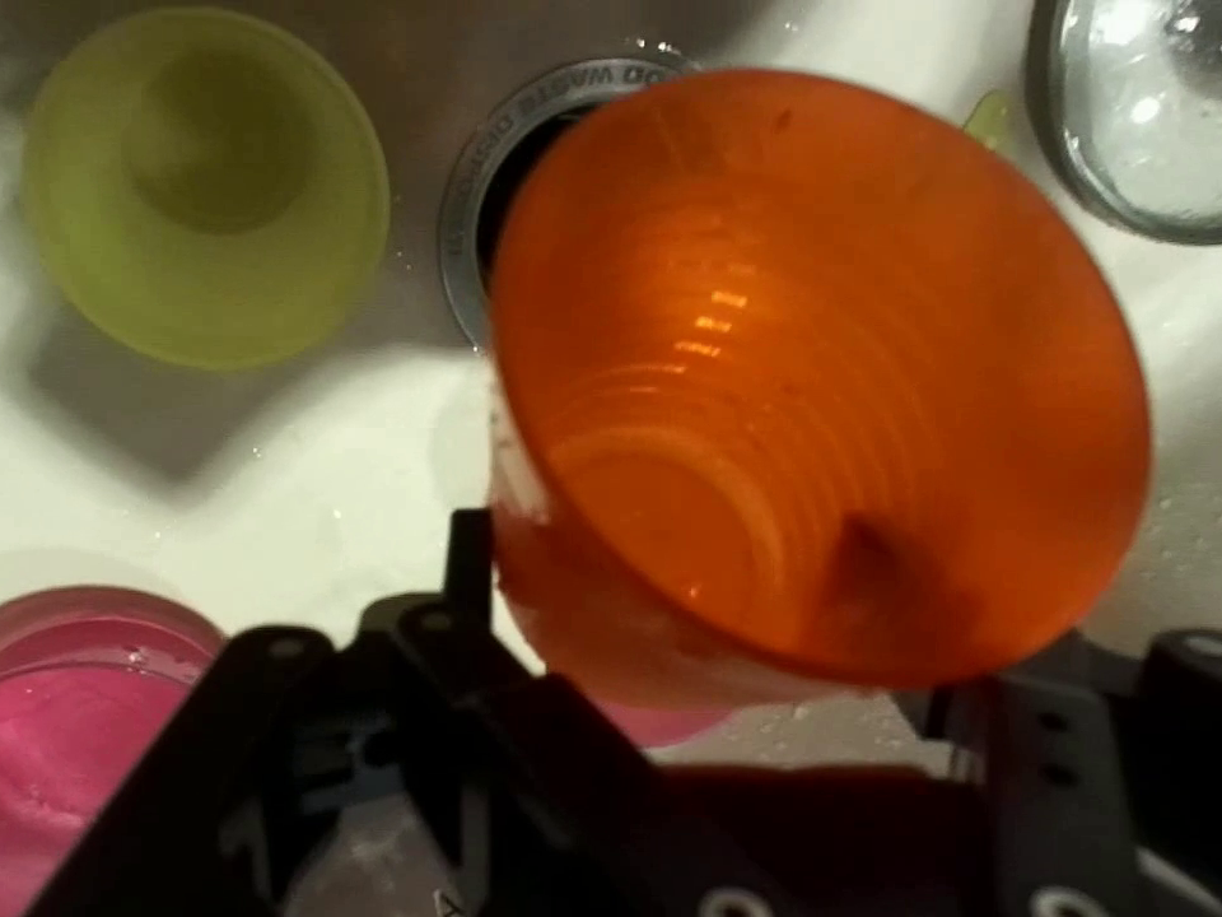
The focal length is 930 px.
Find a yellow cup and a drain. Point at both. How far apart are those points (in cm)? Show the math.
Yellow cup: at (208, 189), depth: about 26.8 cm
Drain: at (553, 103), depth: about 28.6 cm
Difference across the image: about 10.5 cm
Depth difference = 28.6 - 26.8 = 1.8 cm
Distance = sqrt(difference across the image^2 + depth difference^2) = sqrt(10.5^2 + 1.8^2) = 10.7 cm
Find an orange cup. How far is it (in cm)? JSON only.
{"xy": [824, 409], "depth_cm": 14.7}
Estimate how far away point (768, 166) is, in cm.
11.6
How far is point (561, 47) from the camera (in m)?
0.282
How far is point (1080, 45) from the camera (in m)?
0.305
